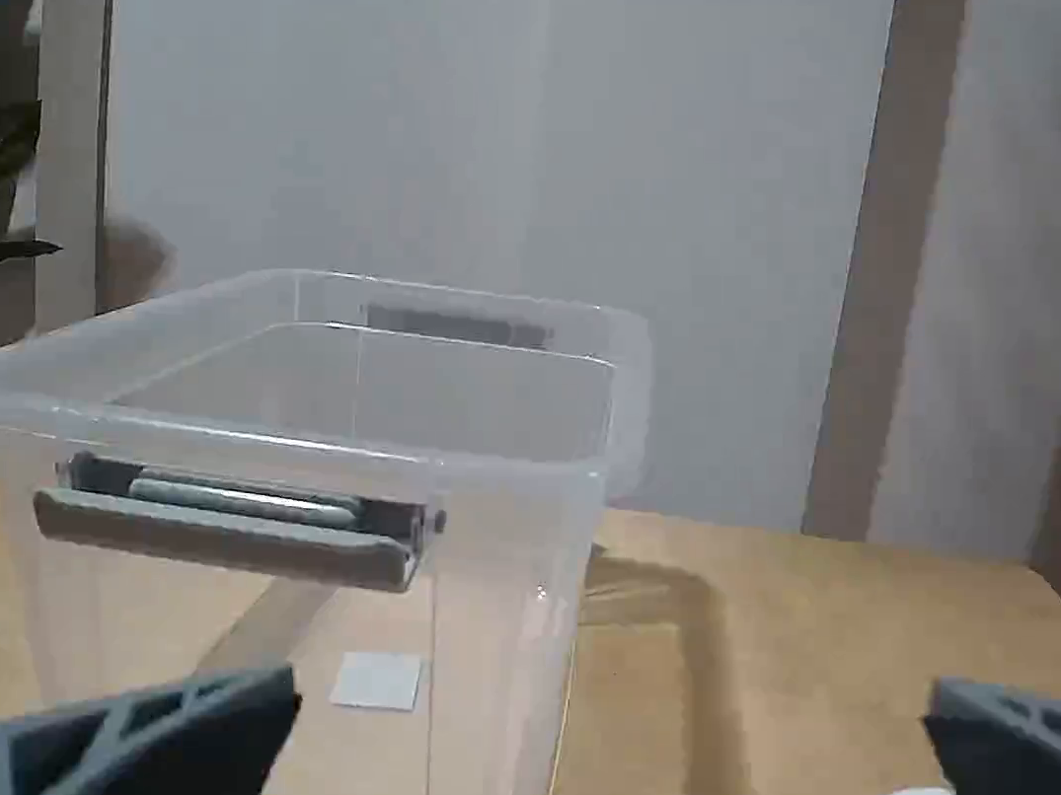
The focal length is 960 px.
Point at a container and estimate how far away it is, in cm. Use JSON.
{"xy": [348, 479], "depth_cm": 23.8}
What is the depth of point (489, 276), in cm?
166.3
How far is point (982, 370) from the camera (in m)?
1.686
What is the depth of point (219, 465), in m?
0.241
